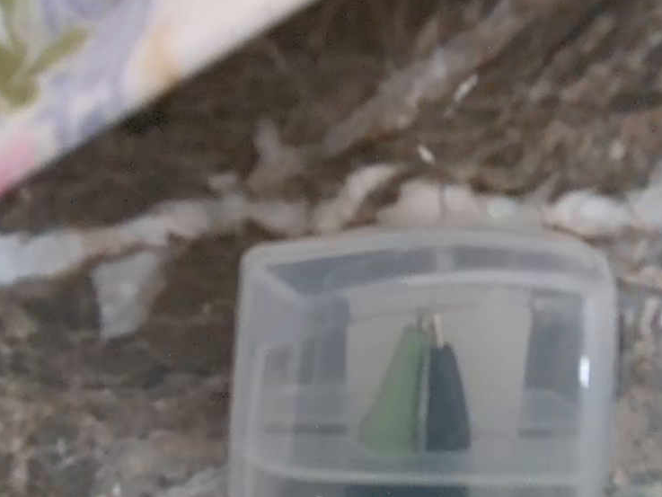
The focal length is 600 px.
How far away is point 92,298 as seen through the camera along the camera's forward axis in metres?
0.084

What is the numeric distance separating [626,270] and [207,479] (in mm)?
65

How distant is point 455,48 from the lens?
0.223 feet

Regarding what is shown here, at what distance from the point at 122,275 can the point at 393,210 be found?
3.6 centimetres

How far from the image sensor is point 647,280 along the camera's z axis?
7.3cm

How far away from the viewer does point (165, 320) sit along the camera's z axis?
3.29 inches

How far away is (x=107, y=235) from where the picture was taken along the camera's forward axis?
8.1 centimetres

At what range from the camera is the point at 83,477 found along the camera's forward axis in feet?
0.306

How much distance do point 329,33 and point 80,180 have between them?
35 mm

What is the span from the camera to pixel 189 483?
0.091 metres

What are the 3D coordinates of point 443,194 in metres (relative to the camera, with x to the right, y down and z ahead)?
(0.014, -0.006, 0.073)

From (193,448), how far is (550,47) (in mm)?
69

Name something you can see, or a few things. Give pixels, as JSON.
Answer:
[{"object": "clear plastic compass case", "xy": [417, 448]}]

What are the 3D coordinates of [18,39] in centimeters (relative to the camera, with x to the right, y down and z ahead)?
(-3.3, -2.1, 7.1)

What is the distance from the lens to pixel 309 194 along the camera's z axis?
76 mm
